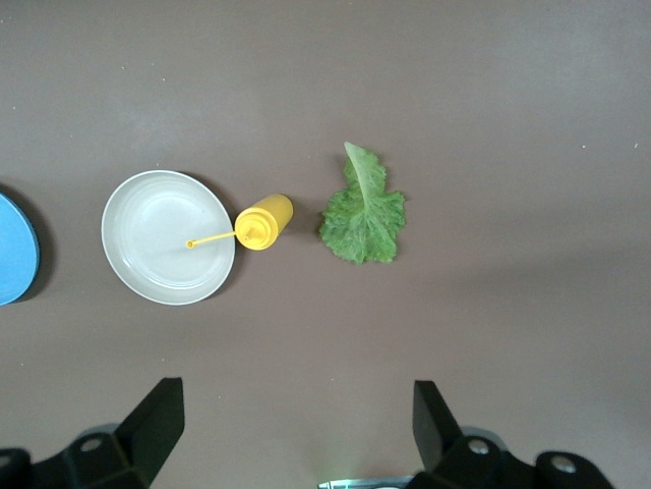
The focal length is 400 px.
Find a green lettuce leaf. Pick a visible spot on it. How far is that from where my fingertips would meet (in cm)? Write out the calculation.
Where the fingertips would meet: pixel (302, 389), depth ≈ 16.4 cm
Green lettuce leaf: pixel (362, 224), depth ≈ 54.2 cm
Forward = object depth - fingertip depth = 54.2 - 16.4 = 37.8 cm
Right of the fingertips ≈ 5.8 cm
Down from the fingertips ≈ -8.9 cm
Distance = √(forward² + right² + down²) = √(37.8² + 5.8² + (-8.9)²) = 39.3 cm
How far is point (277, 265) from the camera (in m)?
0.585
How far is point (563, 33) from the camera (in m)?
0.482
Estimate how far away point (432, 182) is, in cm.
53.8
